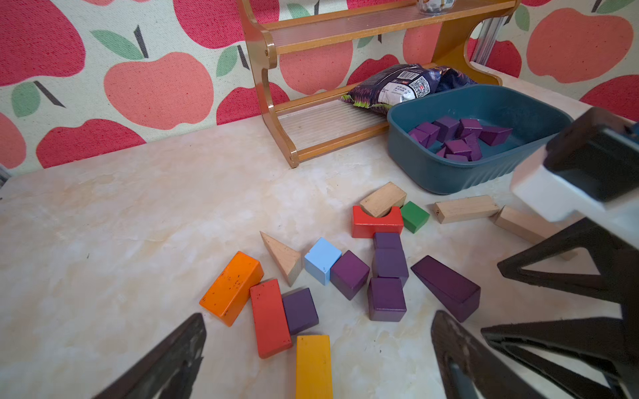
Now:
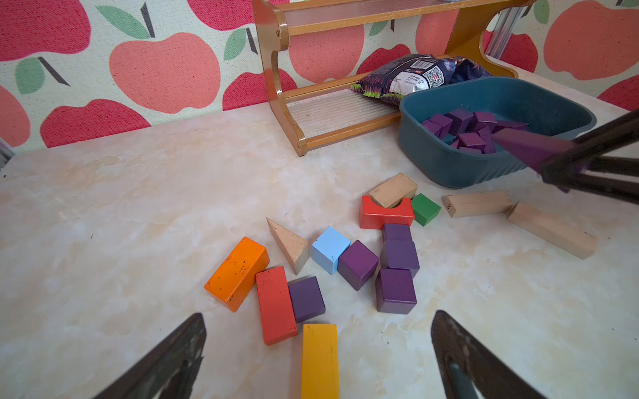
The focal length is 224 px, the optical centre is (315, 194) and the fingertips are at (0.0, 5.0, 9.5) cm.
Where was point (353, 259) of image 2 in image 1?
[344, 269]
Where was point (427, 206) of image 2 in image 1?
[416, 214]
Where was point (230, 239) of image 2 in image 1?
[225, 253]
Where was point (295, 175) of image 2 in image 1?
[288, 187]
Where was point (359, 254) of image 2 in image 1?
[351, 264]
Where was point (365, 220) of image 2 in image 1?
[357, 229]
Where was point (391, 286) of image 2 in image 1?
[382, 295]
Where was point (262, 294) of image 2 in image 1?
[257, 308]
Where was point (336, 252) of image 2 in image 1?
[328, 263]
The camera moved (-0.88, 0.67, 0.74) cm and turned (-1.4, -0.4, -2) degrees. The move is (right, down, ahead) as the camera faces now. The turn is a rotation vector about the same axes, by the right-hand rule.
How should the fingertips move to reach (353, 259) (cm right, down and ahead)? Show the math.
Same point in image 1: (344, 269)
Lens distortion: small
Without the rotation = (344, 269) rotated by (1.4, 0.4, 2) degrees = (343, 264)
Shift in x = 343 − 353 = -10 px
Pixels from centre = 343 − 315 = 28 px
Depth = (focal length × move right − pixels from centre × move ahead) ÷ shift = (224 × (-0.88) − 28 × 0.74) ÷ (-10) = (-197.12 − 20.72) ÷ (-10) = -217.84 ÷ (-10) = 21.8 cm
Right of the camera ≈ 3.7 cm
Down from the camera ≈ 5.9 cm
From the fingertips = (right, down, depth) − fingertips = (3.7, 5.9, 21.8) − (0.0, 5.0, 9.5) = (3.7, 0.9, 12.3) cm
Between the fingers? no
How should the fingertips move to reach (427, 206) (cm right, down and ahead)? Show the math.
Same point in image 1: (416, 214)
Lens distortion: small
Without the rotation = (416, 214) rotated by (1.4, 0.4, 2) degrees = (417, 212)
Shift in x = 417 − 427 = -10 px
Pixels from centre = 417 − 315 = 102 px
Depth = (focal length × move right − pixels from centre × move ahead) ÷ shift = (224 × (-0.88) − 102 × 0.74) ÷ (-10) = (-197.12 − 75.48) ÷ (-10) = -272.6 ÷ (-10) = 27.3 cm
Right of the camera = (x − centre x) × depth ÷ focal length = (427 − 315) × 27.3 ÷ 224 = 13.7 cm
Down from the camera = (y − centre y) × depth ÷ focal length = (206 − 194) × 27.3 ÷ 224 = 1.5 cm
From the fingertips = (right, down, depth) − fingertips = (13.7, 1.5, 27.3) − (0.0, 5.0, 9.5) = (13.7, -3.5, 17.8) cm
Between the fingers? no
